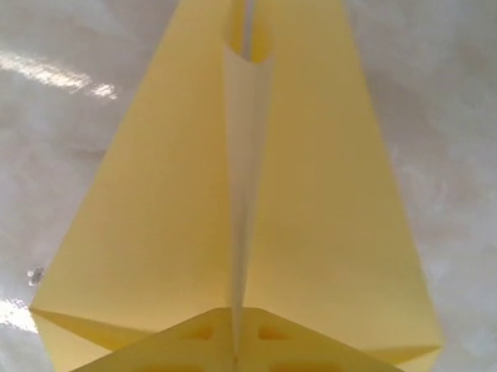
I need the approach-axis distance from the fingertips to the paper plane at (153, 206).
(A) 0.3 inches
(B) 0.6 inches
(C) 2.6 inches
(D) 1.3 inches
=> C
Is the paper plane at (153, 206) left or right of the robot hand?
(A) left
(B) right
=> A
